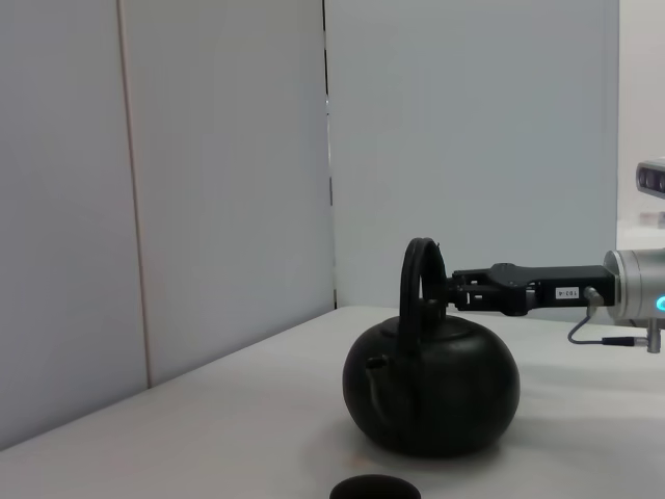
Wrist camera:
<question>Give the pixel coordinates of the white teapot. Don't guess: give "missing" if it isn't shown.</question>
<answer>missing</answer>
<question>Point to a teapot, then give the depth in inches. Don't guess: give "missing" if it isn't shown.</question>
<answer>column 430, row 390, 16.9 in</answer>
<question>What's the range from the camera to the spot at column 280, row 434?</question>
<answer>20.3 in</answer>
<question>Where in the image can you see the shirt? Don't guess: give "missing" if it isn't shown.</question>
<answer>missing</answer>
